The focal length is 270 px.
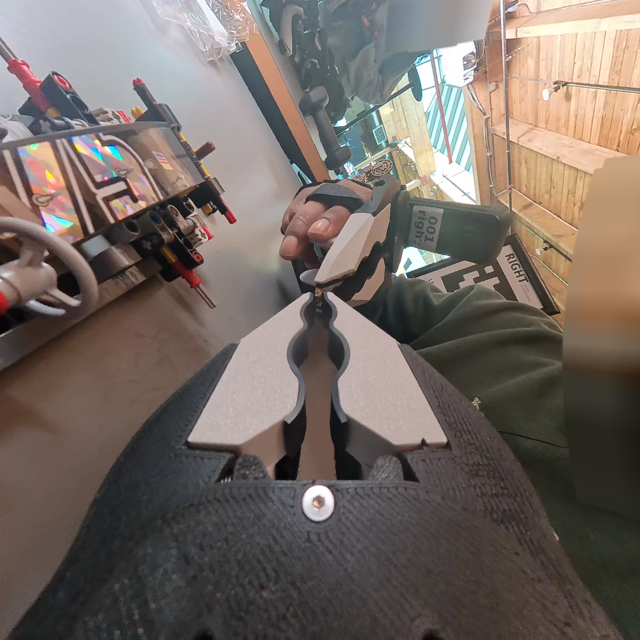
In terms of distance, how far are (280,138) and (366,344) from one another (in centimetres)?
63.7

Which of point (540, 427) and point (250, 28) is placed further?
point (250, 28)

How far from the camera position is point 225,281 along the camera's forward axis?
206 millimetres

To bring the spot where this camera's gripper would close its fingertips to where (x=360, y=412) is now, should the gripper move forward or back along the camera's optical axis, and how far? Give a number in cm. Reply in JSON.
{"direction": "back", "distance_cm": 8.1}

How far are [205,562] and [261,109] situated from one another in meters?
0.69

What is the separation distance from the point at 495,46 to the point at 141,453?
575.8 cm

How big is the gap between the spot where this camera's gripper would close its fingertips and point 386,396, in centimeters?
8.6

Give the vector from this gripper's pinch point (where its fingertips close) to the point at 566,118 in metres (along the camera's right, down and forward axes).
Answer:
(3.093, -2.514, 3.217)

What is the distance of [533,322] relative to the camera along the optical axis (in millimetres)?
369

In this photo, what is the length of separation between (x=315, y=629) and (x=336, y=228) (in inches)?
7.14

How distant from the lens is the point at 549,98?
347.8cm

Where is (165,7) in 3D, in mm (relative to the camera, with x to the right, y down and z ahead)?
(-153, -309, 265)

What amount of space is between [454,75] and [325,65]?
4371 mm

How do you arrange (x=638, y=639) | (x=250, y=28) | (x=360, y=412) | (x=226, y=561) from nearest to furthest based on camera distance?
(x=226, y=561) → (x=360, y=412) → (x=638, y=639) → (x=250, y=28)

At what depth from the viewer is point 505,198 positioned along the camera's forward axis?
4.89 metres

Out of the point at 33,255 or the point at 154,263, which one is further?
the point at 154,263

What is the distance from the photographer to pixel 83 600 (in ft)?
0.13

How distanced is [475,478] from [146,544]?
6.4 cm

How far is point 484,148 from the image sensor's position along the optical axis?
15.382ft

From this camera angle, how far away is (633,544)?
204 millimetres

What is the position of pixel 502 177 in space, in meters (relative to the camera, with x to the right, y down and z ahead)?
(3.239, -2.523, 4.766)

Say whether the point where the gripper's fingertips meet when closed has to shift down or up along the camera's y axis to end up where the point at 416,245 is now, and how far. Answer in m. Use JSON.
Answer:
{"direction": "up", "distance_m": 0.060}

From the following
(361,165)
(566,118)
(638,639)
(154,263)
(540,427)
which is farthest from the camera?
(361,165)

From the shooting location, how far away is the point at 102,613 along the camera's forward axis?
38mm

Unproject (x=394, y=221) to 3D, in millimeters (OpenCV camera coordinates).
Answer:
(61, -81, 221)

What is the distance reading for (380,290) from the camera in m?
0.23
